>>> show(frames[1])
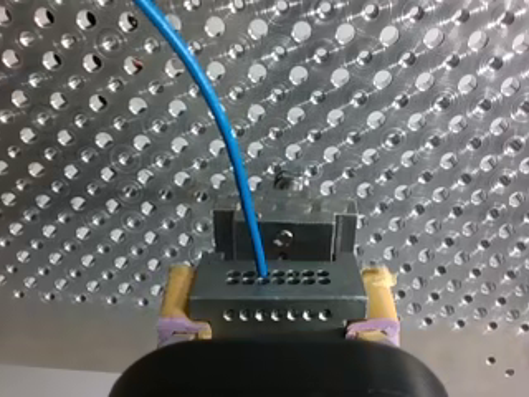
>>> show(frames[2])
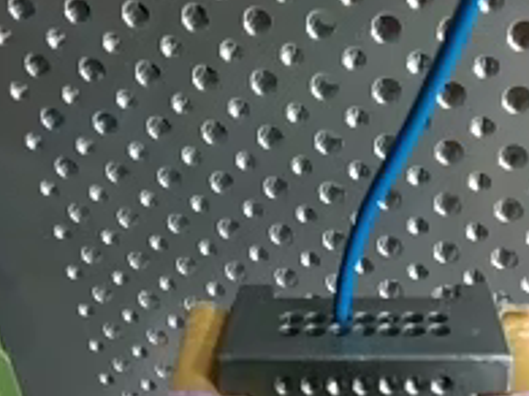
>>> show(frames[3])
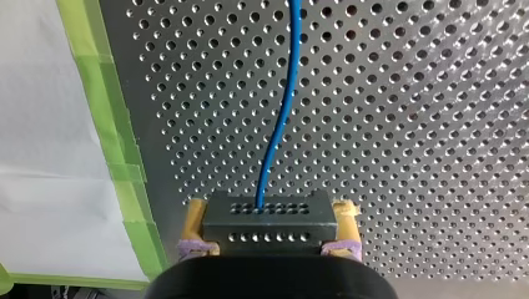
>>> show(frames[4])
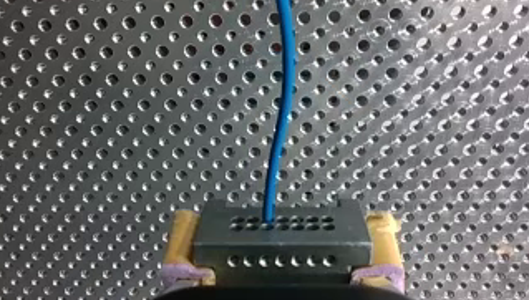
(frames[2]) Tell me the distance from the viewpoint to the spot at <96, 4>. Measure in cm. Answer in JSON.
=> {"estimate_cm": 26.7}
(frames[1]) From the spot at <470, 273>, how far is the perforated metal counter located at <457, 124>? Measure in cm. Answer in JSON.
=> {"estimate_cm": 9.4}
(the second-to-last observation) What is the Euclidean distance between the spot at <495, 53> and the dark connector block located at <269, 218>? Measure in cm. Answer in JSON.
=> {"estimate_cm": 30.1}
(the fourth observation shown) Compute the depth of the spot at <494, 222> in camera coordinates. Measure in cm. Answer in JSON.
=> {"estimate_cm": 39.2}
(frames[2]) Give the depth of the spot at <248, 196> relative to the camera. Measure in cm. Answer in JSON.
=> {"estimate_cm": 29.1}
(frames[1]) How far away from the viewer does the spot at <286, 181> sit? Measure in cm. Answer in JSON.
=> {"estimate_cm": 26.3}
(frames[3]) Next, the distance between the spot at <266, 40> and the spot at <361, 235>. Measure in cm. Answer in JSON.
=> {"estimate_cm": 26.1}
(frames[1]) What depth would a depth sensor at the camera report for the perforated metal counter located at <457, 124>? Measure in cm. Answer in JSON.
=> {"estimate_cm": 24.6}
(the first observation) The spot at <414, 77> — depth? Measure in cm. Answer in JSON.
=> {"estimate_cm": 23.6}
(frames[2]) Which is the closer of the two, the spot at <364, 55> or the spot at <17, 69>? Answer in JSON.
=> {"estimate": "spot at <364, 55>"}
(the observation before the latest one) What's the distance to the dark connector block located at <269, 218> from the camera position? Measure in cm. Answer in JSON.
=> {"estimate_cm": 11.1}
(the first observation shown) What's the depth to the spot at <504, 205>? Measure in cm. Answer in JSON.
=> {"estimate_cm": 26.5}
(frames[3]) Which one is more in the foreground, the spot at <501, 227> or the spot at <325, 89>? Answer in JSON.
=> {"estimate": "spot at <325, 89>"}
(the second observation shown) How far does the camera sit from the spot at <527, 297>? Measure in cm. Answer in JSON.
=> {"estimate_cm": 27.8}
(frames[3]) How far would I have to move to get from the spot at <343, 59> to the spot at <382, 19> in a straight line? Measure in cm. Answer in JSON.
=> {"estimate_cm": 4.4}
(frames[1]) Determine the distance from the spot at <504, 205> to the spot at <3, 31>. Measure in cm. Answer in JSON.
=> {"estimate_cm": 26.6}
